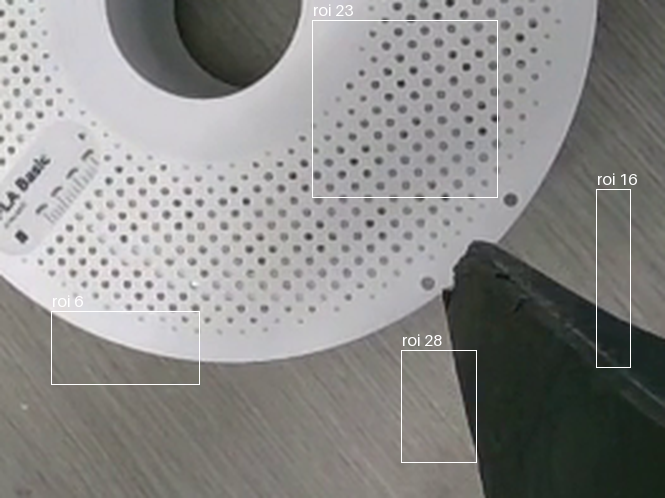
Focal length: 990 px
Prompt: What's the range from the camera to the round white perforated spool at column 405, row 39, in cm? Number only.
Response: 25.0

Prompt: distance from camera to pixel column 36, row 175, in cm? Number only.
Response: 27.3

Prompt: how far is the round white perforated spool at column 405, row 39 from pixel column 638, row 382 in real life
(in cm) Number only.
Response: 16.7

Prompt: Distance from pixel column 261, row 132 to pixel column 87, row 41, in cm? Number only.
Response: 5.5

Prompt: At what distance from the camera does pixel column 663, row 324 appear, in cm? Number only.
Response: 32.1

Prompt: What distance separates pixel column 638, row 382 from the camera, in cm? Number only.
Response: 9.6

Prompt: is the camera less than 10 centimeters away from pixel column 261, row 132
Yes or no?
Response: no

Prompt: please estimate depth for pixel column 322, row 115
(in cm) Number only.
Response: 25.7

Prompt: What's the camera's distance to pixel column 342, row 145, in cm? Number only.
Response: 25.8

